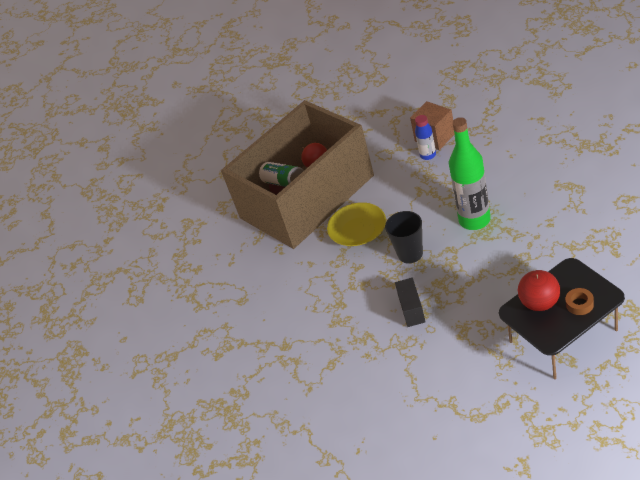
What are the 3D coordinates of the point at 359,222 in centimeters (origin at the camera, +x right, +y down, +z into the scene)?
(9.7, -4.3, 236.0)

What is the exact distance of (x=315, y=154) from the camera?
7.873 ft

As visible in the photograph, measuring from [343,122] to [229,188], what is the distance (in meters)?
0.33

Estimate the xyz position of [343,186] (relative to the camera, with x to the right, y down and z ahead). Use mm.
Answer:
(58, -133, 2395)

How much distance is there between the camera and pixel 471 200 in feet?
7.20

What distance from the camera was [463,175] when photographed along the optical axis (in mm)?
2140

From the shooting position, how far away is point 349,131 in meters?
2.34

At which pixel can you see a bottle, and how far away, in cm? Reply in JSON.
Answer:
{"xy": [468, 180], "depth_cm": 214.9}

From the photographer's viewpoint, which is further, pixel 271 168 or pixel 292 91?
pixel 292 91

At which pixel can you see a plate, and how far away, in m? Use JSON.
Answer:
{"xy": [356, 224], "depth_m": 2.357}

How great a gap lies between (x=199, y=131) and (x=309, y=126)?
40.7 cm

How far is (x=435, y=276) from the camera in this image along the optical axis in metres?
2.19

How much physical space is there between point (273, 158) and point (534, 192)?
65.4 centimetres

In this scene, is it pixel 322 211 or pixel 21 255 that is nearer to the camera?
pixel 322 211

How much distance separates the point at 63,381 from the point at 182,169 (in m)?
0.71

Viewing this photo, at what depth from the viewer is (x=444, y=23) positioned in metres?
2.85

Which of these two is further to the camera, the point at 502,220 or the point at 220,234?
the point at 220,234

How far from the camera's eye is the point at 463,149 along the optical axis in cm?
211.1

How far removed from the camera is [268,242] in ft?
7.84
